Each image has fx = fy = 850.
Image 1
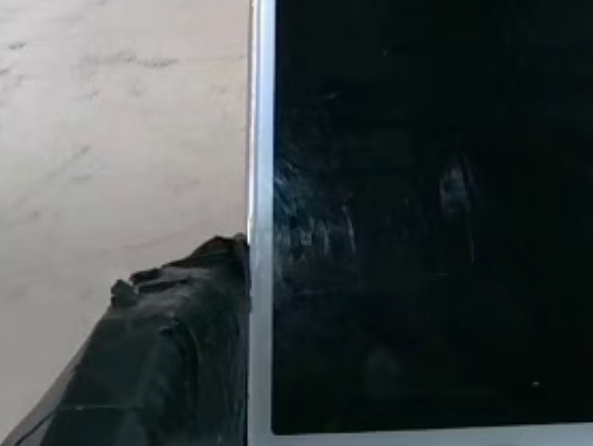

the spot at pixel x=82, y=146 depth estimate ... 0.12 metres
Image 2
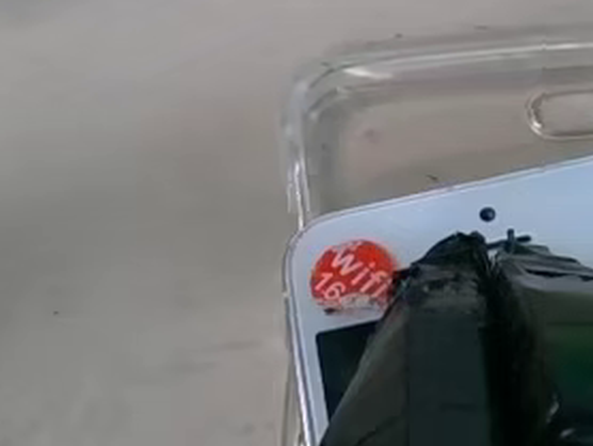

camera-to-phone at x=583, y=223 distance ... 0.10 metres
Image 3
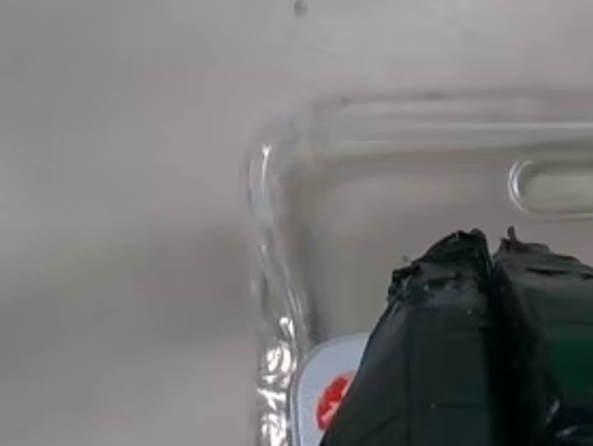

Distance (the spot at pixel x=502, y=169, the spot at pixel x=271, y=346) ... 0.04 metres
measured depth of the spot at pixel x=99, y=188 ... 0.12 metres
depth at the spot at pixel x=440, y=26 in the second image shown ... 0.13 metres
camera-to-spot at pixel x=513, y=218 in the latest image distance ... 0.11 metres
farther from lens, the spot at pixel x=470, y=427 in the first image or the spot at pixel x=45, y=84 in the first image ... the spot at pixel x=45, y=84 in the first image
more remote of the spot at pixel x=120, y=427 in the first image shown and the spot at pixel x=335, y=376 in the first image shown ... the spot at pixel x=335, y=376 in the first image shown
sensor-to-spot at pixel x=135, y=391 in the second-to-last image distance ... 0.12 metres
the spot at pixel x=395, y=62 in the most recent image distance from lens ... 0.12 metres
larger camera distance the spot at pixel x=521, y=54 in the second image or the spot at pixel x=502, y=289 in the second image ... the spot at pixel x=521, y=54 in the second image
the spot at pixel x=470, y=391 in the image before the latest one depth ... 0.07 metres
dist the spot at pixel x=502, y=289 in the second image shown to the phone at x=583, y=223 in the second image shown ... 0.02 metres
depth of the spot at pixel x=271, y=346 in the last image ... 0.11 metres
